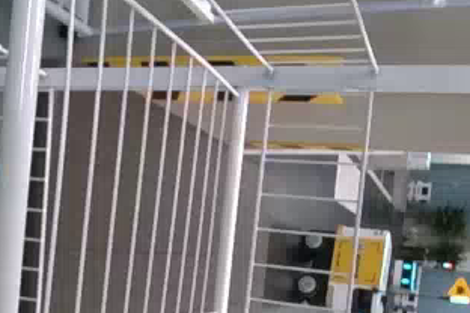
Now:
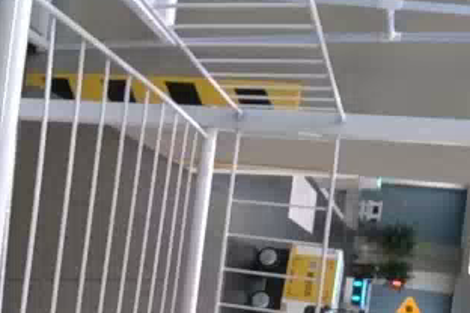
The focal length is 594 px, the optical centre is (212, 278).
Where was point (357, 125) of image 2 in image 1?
[393, 76]
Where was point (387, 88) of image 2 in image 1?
[433, 56]
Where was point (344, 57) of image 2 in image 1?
[386, 27]
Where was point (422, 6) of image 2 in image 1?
out of view
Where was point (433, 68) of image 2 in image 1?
out of view
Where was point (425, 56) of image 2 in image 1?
out of view
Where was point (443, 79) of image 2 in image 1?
out of view
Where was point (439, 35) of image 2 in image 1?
out of view
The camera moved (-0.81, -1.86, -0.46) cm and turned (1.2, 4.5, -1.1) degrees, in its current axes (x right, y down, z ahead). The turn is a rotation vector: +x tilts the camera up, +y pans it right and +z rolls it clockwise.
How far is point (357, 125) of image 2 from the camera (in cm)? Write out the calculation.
Match in image 1: (393, 76)
Lens distortion: small
Without the rotation = (393, 76) rotated by (-1.2, -4.5, 1.1) degrees = (346, 97)
Shift in y = 97 - 125 = -28 px
Pixels from centre = 97 - 278 = -181 px
Depth = (focal length · move down - pixels from centre · move ahead) / shift = (594 · (-1.86) - (-181) · (-0.46)) / (-28) = (-1104.84 - 83.26) / (-28) = -1188.1 / (-28) = 42.4 cm
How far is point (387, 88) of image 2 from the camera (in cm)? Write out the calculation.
Match in image 1: (433, 56)
Lens distortion: small
Without the rotation = (433, 56) rotated by (-1.2, -4.5, 1.1) degrees = (384, 79)
Shift in y = 79 - 88 = -9 px, too small to triangulate
Estimated depth ≈ 140.2 cm
